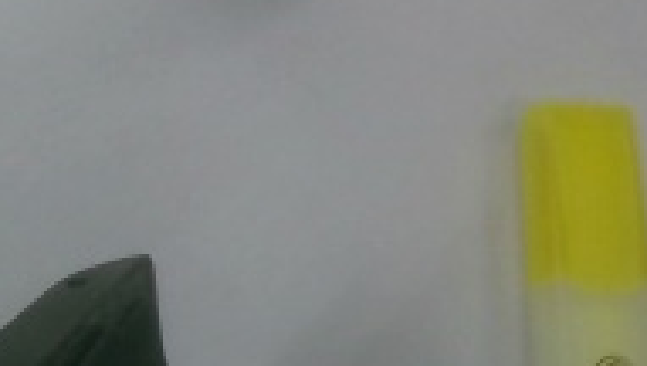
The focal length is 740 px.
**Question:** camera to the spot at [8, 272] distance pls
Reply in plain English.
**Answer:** The estimated depth of the spot at [8, 272] from the camera is 15.1 cm.

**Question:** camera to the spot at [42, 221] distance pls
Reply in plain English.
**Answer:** The estimated depth of the spot at [42, 221] from the camera is 15.6 cm.

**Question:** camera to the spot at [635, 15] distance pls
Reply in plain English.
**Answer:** The estimated depth of the spot at [635, 15] from the camera is 17.7 cm.

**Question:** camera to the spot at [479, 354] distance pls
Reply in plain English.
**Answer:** The estimated depth of the spot at [479, 354] from the camera is 14.2 cm.

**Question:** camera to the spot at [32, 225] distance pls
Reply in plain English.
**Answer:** The estimated depth of the spot at [32, 225] from the camera is 15.5 cm.

